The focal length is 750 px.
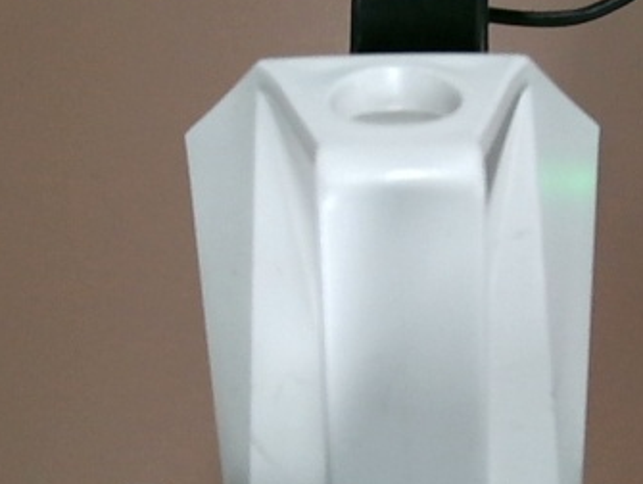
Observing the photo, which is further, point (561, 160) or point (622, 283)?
point (622, 283)

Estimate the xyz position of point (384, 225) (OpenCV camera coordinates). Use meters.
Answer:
(0.009, -0.002, 0.109)

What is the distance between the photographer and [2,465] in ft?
2.040

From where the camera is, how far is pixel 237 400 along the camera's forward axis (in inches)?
5.15

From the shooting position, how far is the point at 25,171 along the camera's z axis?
0.670 metres

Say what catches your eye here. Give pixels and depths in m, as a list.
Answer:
- cup (400, 362): 0.112 m

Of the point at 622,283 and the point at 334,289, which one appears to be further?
the point at 622,283

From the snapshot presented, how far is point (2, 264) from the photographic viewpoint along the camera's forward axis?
655 mm

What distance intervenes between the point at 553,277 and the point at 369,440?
4.2 centimetres

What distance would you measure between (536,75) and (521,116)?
1.2cm

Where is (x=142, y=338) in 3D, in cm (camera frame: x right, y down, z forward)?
(-14.5, 8.0, 63.5)

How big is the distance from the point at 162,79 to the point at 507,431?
0.609m

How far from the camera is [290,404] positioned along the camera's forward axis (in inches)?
4.85

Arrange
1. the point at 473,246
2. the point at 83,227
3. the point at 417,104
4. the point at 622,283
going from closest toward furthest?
the point at 473,246 → the point at 417,104 → the point at 622,283 → the point at 83,227

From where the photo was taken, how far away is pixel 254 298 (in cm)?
12.6

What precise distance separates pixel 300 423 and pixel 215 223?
0.135 ft

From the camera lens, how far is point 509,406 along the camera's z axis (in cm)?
12.0

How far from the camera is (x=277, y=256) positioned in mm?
123
